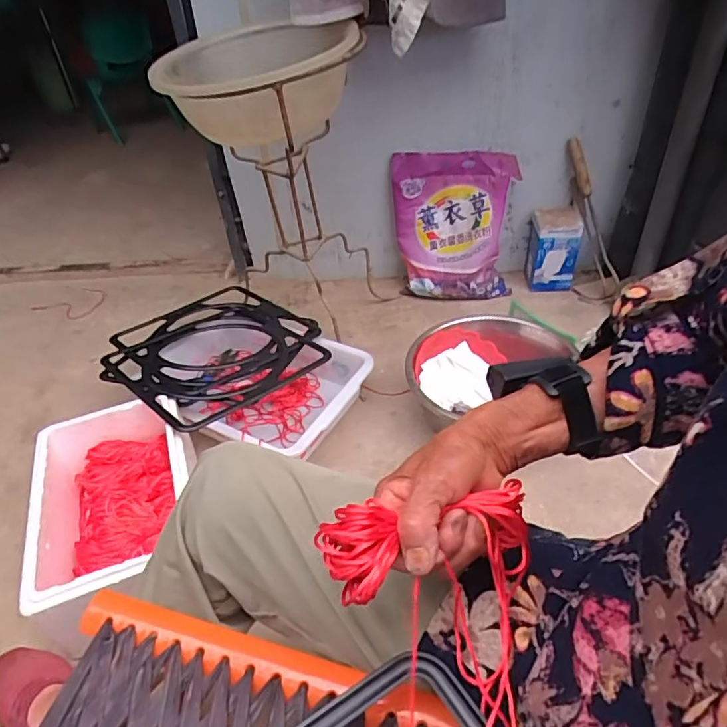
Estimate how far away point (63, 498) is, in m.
0.757
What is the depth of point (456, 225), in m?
1.179
